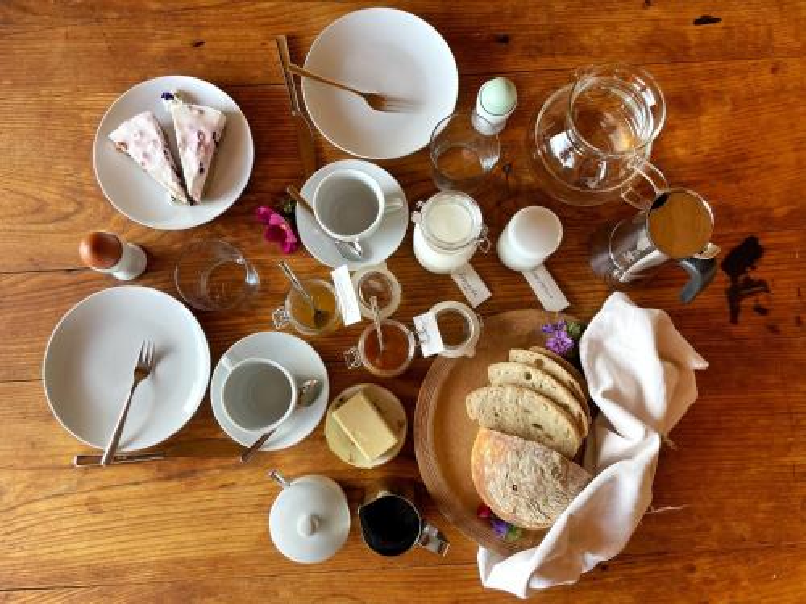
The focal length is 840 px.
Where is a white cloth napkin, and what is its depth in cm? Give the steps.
Pixel: (614, 445)
Edge pixels: (524, 596), (666, 316)
Size in the image = sqrt((666 - 524)^2 + (596 - 316)^2) = 314 px
True size ≈ 36.1 cm
Depth = focal length * true size / size in the image = 840 * 36.1 / 314 = 96.6 cm
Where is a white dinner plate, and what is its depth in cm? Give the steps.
Pixel: (112, 363)
Edge pixels: (49, 403), (202, 330)
Size in the image = sqrt((202 - 49)^2 + (403 - 330)^2) = 170 px
True size ≈ 20.5 cm
Depth = focal length * true size / size in the image = 840 * 20.5 / 170 = 101.3 cm
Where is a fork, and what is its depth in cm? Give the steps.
Pixel: (365, 95)
Edge pixels: (289, 66), (408, 108)
Size in the image = sqrt((408 - 289)^2 + (108 - 66)^2) = 126 px
True size ≈ 15.9 cm
Depth = focal length * true size / size in the image = 840 * 15.9 / 126 = 106.0 cm
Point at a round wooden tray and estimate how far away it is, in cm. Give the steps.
Pixel: (460, 429)
Edge pixels: (453, 522), (486, 319)
Size in the image = sqrt((486 - 453)^2 + (522 - 319)^2) = 206 px
True size ≈ 24.9 cm
Depth = focal length * true size / size in the image = 840 * 24.9 / 206 = 101.5 cm
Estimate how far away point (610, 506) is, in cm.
94.5
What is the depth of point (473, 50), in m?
1.073
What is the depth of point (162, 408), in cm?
100.7
